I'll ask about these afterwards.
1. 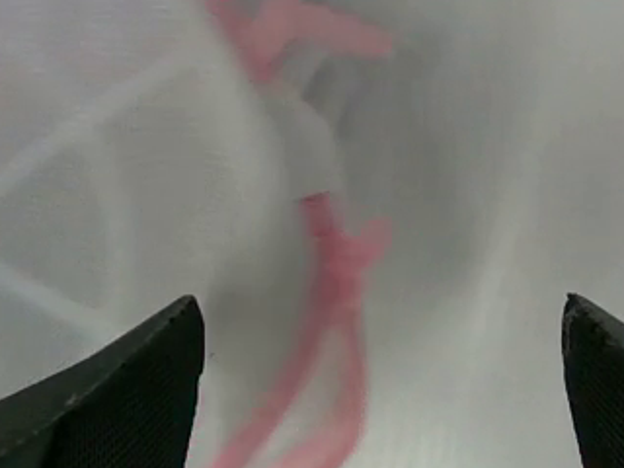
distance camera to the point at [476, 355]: 27.8 cm
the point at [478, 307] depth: 27.5 cm
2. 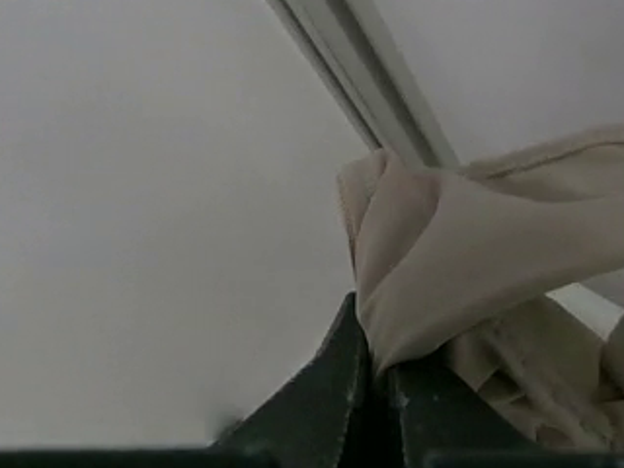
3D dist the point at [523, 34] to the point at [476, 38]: 2.5 cm
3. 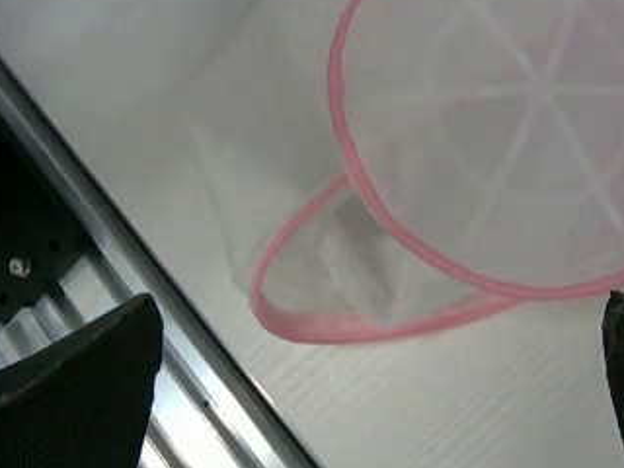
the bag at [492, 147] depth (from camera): 34.7 cm
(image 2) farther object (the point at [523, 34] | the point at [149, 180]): the point at [149, 180]
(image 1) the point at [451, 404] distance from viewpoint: 28.1 cm
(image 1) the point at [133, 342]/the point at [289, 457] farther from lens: the point at [289, 457]
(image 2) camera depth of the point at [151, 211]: 31.1 cm
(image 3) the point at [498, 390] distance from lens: 33.2 cm
